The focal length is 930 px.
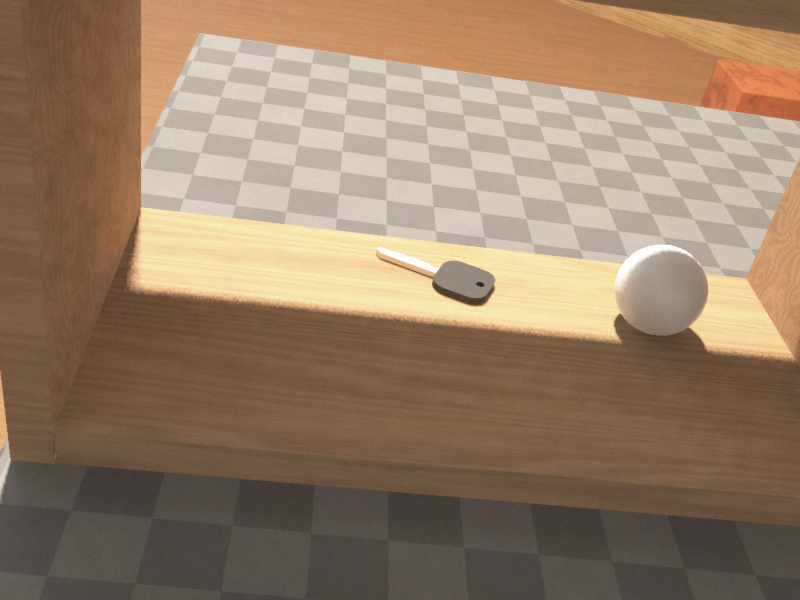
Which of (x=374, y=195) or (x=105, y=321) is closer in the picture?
(x=105, y=321)

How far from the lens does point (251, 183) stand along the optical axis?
512mm

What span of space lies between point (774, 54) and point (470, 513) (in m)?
3.407

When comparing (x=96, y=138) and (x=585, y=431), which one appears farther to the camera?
(x=585, y=431)

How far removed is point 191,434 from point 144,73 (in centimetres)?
236.5

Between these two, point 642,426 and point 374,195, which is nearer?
point 642,426

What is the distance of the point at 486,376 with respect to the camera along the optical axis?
381 millimetres

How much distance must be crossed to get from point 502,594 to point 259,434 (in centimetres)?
10.1

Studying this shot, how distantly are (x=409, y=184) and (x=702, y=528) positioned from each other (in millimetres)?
268

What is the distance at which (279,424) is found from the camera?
0.339 m

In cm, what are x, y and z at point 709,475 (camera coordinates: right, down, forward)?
(11.8, 6.7, 35.3)

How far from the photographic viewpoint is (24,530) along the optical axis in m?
0.302

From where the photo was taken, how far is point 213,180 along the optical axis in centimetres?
50.9

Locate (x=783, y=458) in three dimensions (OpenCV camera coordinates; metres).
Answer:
(0.152, 0.063, 0.368)

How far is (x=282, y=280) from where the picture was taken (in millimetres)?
414

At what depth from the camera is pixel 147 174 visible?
0.503m

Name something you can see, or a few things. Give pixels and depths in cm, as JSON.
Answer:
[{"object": "key", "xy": [449, 277], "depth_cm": 43.1}]

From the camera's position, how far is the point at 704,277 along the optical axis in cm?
40.7
